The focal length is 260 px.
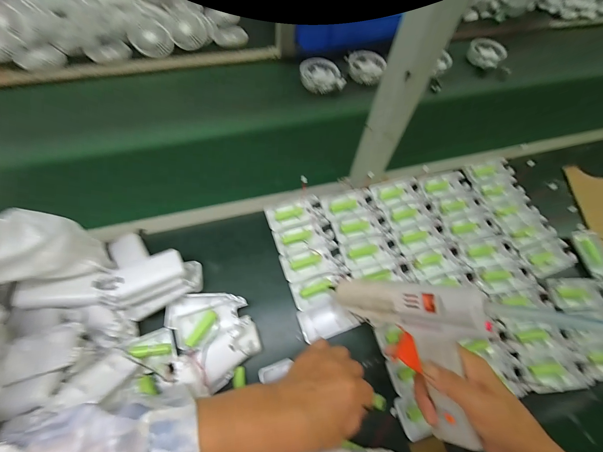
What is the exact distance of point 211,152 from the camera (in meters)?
0.625

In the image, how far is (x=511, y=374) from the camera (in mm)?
368

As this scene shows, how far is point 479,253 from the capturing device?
0.438 meters

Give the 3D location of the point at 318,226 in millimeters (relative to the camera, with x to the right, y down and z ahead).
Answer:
(29, 1, 441)

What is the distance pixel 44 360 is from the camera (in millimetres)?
287

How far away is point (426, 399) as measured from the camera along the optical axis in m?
0.282

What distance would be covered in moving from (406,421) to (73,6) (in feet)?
3.434

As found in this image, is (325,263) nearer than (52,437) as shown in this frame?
No

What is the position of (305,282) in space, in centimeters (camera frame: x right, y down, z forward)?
(0.6, 8.7, 40.1)

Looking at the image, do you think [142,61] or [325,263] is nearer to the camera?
[325,263]

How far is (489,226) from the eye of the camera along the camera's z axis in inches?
17.85

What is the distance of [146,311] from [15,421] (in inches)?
5.86

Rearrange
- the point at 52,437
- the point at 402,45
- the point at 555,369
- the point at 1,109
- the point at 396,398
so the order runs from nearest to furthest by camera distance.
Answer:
the point at 52,437 → the point at 402,45 → the point at 396,398 → the point at 555,369 → the point at 1,109

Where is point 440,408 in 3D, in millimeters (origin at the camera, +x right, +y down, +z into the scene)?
(150, 197, 278)

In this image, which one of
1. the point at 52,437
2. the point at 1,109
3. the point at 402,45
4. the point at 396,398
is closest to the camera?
the point at 52,437

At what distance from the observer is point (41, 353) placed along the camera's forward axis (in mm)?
290

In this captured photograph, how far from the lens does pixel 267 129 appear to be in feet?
2.178

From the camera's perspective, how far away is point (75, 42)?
61.5 centimetres

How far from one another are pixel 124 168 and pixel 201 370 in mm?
431

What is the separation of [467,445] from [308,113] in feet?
2.087

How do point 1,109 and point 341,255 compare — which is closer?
point 341,255

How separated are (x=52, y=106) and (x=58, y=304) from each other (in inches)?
19.33

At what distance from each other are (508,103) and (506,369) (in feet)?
1.628
